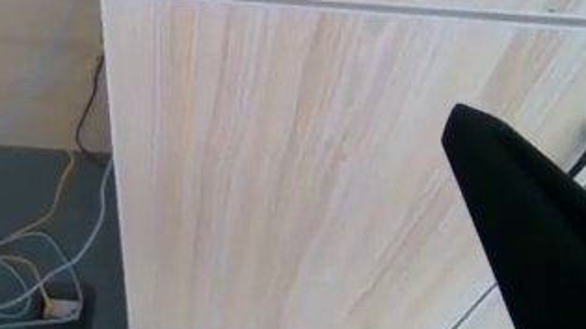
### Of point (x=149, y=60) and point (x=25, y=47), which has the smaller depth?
point (x=149, y=60)

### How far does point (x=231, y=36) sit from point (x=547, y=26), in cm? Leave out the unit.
24

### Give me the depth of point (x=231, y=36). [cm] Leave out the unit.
49

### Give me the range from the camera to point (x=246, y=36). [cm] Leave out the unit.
49

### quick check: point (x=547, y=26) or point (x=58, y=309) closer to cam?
point (x=547, y=26)

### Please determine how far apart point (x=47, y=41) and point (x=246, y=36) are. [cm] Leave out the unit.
82

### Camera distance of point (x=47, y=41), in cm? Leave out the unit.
115

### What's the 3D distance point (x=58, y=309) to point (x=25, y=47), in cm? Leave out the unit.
53

